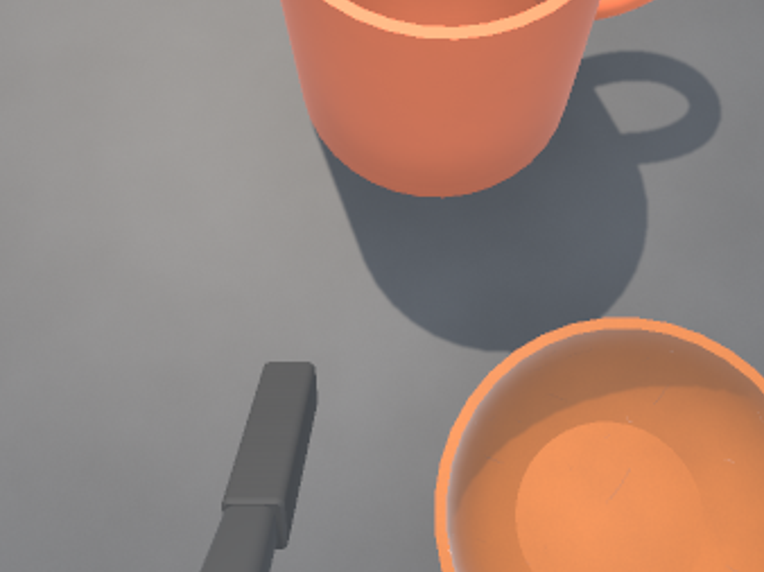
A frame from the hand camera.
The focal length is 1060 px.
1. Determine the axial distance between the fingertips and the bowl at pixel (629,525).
Approximately 0.097 m.
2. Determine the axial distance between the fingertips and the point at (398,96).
Approximately 0.114 m.
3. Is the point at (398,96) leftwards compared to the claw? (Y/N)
Y
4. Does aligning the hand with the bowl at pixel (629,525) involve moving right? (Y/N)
Y
